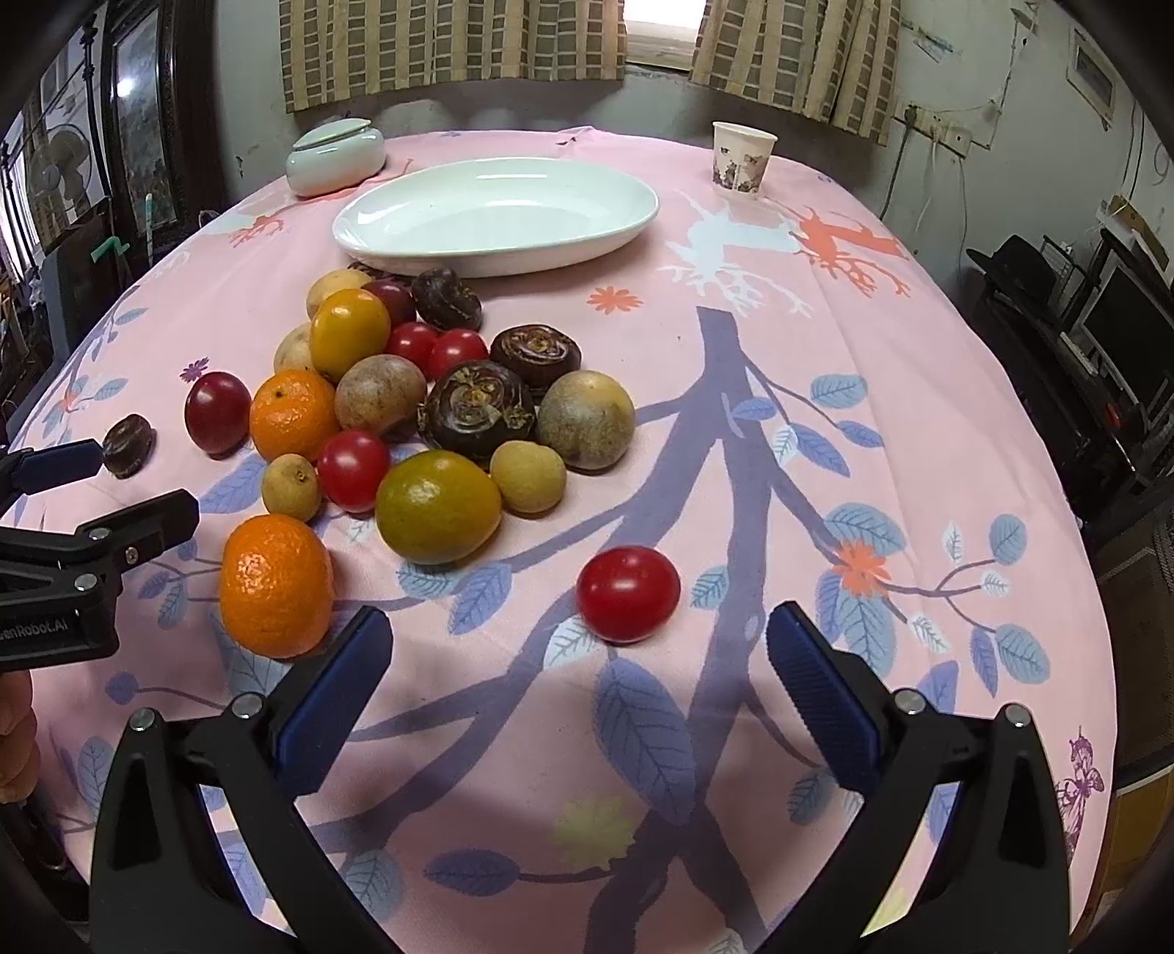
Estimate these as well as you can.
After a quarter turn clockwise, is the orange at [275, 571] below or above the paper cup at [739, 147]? Above.
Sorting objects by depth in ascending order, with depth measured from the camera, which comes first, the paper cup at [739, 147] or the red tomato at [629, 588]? The red tomato.
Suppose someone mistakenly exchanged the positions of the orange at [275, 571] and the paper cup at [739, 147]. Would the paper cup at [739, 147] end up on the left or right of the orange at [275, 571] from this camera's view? Left.
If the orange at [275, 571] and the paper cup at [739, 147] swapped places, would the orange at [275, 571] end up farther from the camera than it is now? Yes.
